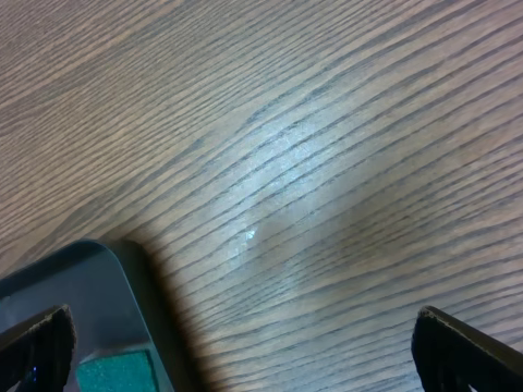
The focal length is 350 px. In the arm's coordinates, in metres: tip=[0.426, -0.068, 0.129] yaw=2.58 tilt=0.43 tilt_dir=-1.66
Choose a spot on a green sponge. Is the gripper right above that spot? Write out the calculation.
Green sponge: at (120, 374)
Where the gripper would land: (286, 240)
Offset right in the image ≈ -0.113 m
Offset up in the image ≈ -0.096 m
Image right, in the arm's axes = (cos(yaw), sin(yaw)) = (cos(2.58), sin(2.58)) = (-0.846, 0.533)
Image up, in the arm's axes = (-sin(yaw), cos(yaw)) = (-0.533, -0.846)
Move = offset right × image right + offset up × image up = -0.113 × (-0.846, 0.533) + (-0.096) × (-0.533, -0.846) = (0.147, 0.021) m
Goal = tip + move = (0.426, -0.068) + (0.147, 0.021) = (0.573, -0.047) m
Length of the move = √(0.147² + 0.021²) = 0.148 m
Lined up (within 0.02 m)? 0.148 ≥ 0.02, so no
